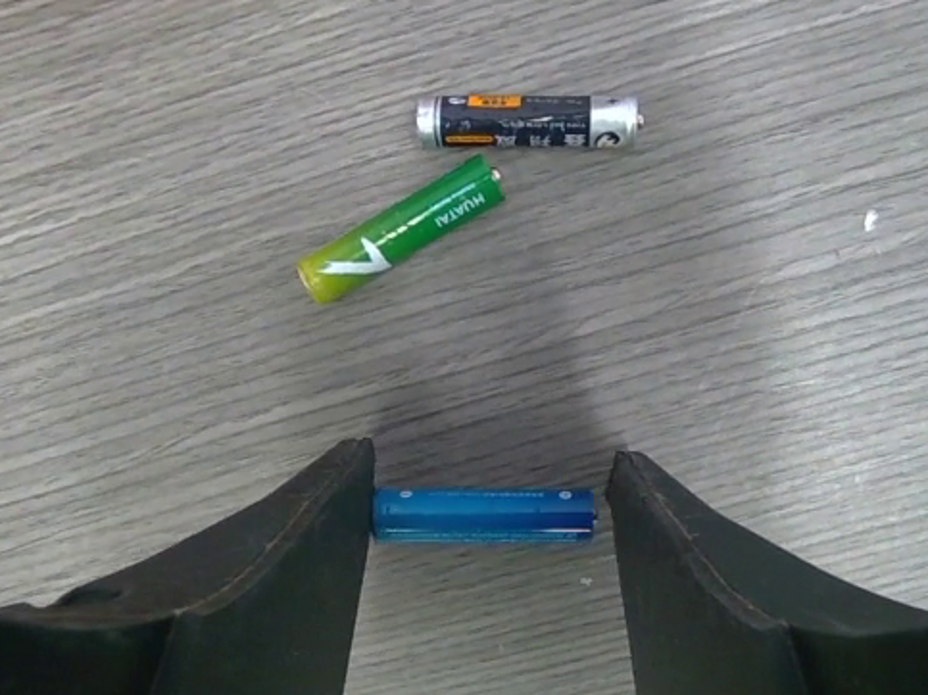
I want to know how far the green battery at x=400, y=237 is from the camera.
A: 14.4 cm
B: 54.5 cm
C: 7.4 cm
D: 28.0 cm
A: 14.4 cm
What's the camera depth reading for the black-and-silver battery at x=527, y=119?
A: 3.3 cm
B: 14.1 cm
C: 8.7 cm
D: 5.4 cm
B: 14.1 cm
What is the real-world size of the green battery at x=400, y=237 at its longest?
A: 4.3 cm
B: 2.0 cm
A: 4.3 cm
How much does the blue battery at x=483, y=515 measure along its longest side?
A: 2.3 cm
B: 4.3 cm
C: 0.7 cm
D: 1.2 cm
B: 4.3 cm
